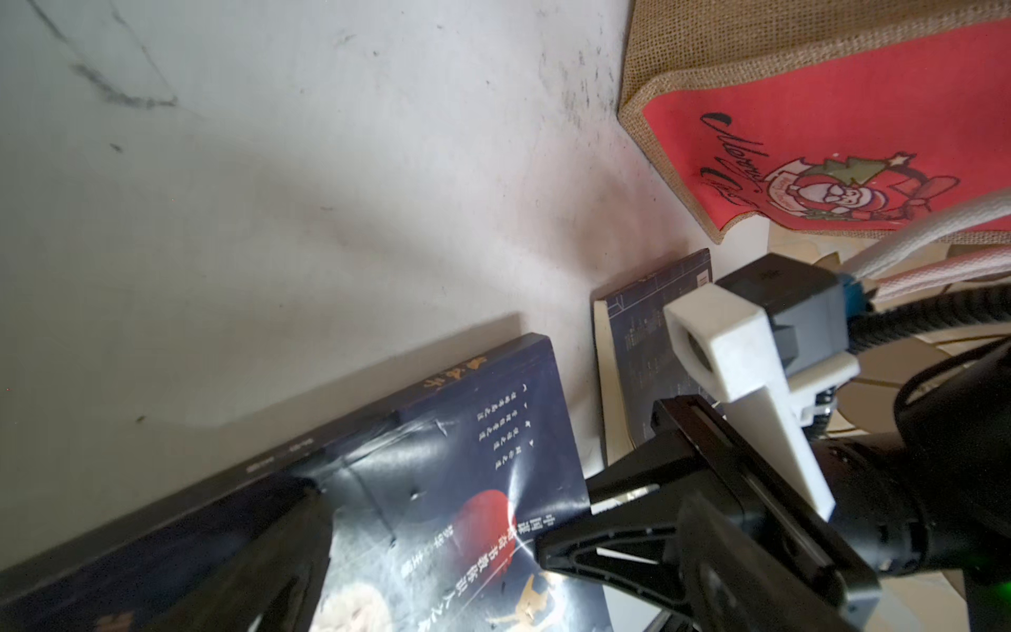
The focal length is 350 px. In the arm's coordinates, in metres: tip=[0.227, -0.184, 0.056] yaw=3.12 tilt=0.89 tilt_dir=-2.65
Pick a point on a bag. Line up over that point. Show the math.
Bag: at (826, 117)
Going straight down, the gripper lands at: (433, 471)
Gap right in the image ≈ 0.198 m
Gap up in the image ≈ 0.141 m
Image right, in the arm's axes = (cos(yaw), sin(yaw)) = (cos(3.12), sin(3.12)) = (-1.000, 0.022)
Image up, in the arm's axes = (-sin(yaw), cos(yaw)) = (-0.022, -1.000)
Move = gap right * image right + gap up * image up = 0.198 * (-1.000, 0.022) + 0.141 * (-0.022, -1.000) = (-0.201, -0.137) m
New position = tip + move = (0.227, -0.184) + (-0.201, -0.137) = (0.026, -0.321) m
Length of the move = sqrt((-0.201)^2 + (-0.137)^2) = 0.243 m
Lined up to begin with (within 0.02 m)? 0.243 >= 0.02, so no
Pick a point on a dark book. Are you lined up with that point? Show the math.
Dark book: at (380, 523)
Going straight down, the gripper lands at: (433, 471)
Gap right in the image ≈ -0.018 m
Gap up in the image ≈ -0.010 m
Image right, in the arm's axes = (cos(yaw), sin(yaw)) = (cos(3.12), sin(3.12)) = (-1.000, 0.022)
Image up, in the arm's axes = (-sin(yaw), cos(yaw)) = (-0.022, -1.000)
Move = gap right * image right + gap up * image up = -0.018 * (-1.000, 0.022) + (-0.010) * (-0.022, -1.000) = (0.018, 0.010) m
New position = tip + move = (0.227, -0.184) + (0.018, 0.010) = (0.245, -0.174) m
Length of the move = sqrt(0.018^2 + 0.010^2) = 0.021 m
Lined up (within 0.02 m)? 0.021 >= 0.02, so no
